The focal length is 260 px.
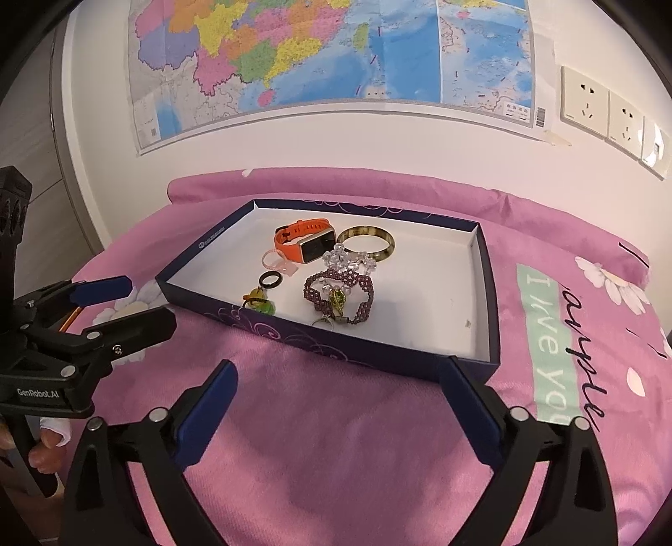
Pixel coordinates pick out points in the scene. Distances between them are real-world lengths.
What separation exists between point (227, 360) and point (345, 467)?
8.6 centimetres

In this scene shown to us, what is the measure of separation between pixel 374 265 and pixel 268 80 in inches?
14.22

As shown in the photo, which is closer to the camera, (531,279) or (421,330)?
(421,330)

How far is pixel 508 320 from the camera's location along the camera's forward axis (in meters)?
0.18

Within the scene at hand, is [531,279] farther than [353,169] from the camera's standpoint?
No

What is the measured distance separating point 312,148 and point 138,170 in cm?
61.4

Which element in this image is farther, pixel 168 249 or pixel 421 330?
pixel 168 249

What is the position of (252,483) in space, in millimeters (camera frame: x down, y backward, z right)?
(109, -109, -48)

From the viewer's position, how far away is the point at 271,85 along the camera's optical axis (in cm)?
30.9

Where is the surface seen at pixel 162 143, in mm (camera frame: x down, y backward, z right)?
(-371, -457, -441)

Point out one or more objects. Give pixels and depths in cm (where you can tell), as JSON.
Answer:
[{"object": "orange watch", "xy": [300, 241], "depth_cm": 24.0}, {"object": "navy box lid tray", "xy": [378, 357], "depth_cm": 15.1}, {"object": "purple beaded bracelet", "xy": [340, 296]}, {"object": "tortoiseshell bangle", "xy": [366, 241]}, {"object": "black ring", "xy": [271, 280]}]

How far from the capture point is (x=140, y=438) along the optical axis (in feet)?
0.16

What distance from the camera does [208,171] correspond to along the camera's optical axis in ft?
1.54

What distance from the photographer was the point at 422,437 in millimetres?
125

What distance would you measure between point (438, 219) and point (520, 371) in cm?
18.1

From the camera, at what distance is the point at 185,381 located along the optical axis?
160 mm

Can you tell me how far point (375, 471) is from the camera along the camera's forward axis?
0.373ft

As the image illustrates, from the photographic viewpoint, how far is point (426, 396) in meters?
0.14
